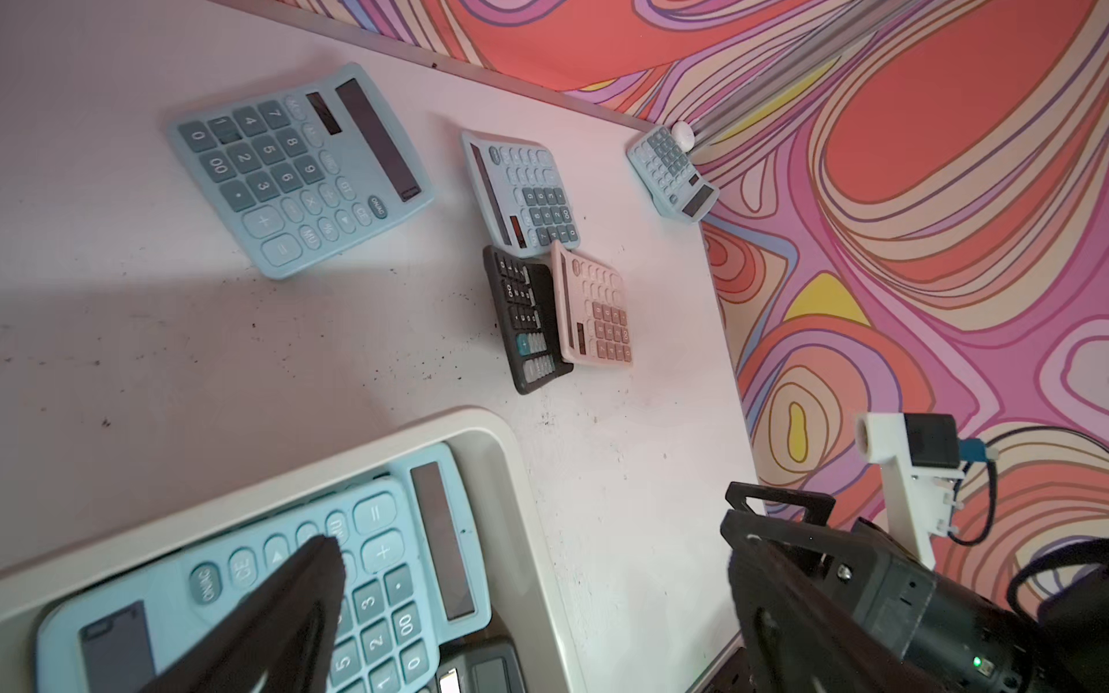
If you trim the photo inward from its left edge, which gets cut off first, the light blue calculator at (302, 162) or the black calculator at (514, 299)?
The light blue calculator
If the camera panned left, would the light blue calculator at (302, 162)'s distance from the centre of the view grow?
No
